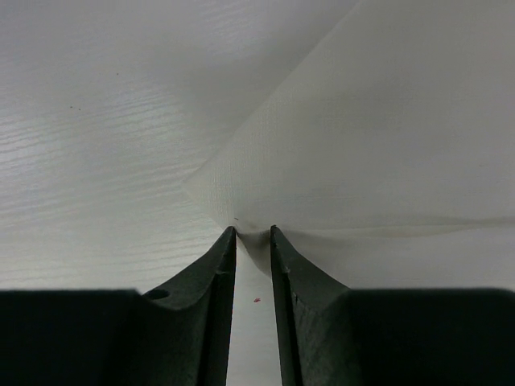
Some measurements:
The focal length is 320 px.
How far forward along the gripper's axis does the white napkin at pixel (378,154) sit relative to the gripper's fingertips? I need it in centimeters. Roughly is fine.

3 cm

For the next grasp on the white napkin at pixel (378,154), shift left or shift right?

right

